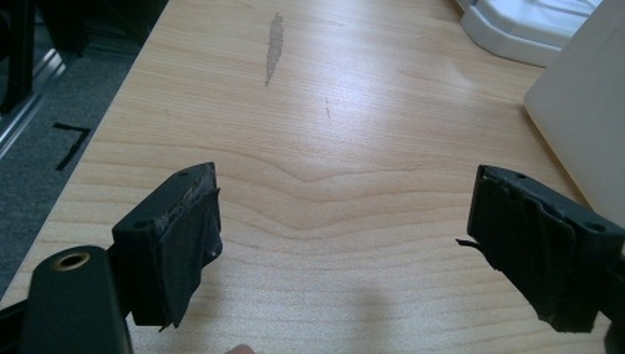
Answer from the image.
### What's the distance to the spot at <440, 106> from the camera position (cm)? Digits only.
23.3

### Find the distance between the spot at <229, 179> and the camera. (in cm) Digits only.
15.8

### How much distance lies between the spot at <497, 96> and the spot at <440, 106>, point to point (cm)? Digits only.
6.5

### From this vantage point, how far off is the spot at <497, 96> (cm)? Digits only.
26.0

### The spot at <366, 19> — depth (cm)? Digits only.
29.7

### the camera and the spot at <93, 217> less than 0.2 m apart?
Yes

